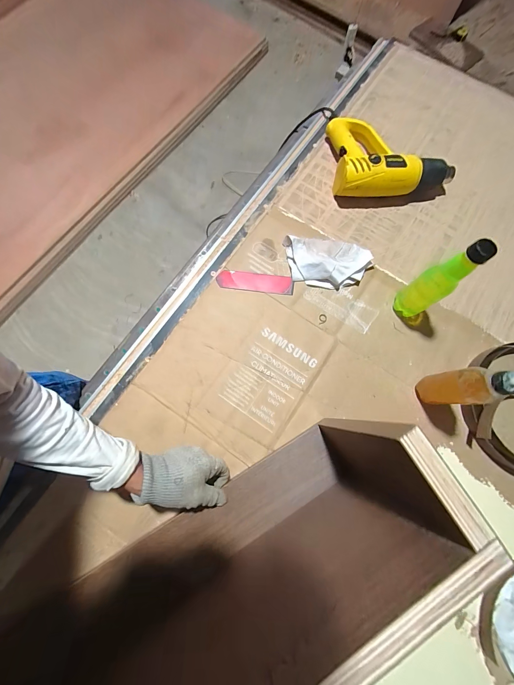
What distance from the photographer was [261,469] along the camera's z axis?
18.03 inches

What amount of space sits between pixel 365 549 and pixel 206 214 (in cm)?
146.5

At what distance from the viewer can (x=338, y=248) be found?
1.797 ft

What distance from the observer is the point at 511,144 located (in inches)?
25.32

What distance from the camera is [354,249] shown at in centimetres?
55.7

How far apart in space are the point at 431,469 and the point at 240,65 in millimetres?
2134

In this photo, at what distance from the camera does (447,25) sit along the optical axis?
1428 millimetres

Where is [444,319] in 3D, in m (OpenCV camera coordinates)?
(0.369, -0.046, 0.544)

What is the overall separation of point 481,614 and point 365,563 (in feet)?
1.196

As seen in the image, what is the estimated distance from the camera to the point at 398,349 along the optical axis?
53.2 centimetres

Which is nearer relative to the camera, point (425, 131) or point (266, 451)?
point (266, 451)

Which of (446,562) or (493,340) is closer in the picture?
(446,562)

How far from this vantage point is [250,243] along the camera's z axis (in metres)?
0.580

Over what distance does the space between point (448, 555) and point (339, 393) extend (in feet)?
1.006

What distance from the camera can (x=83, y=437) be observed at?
337 mm

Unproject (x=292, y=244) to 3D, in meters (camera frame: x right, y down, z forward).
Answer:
(0.070, -0.192, 0.544)

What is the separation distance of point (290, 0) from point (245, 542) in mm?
2464

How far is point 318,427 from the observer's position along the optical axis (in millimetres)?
482

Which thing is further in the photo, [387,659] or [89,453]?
[89,453]

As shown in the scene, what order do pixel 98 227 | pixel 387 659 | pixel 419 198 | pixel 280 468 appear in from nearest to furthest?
pixel 387 659, pixel 280 468, pixel 419 198, pixel 98 227

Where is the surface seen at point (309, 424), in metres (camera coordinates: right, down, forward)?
(0.093, 0.145, 0.492)

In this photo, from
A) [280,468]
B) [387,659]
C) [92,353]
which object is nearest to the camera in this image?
[387,659]

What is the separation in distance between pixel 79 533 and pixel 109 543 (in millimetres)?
52
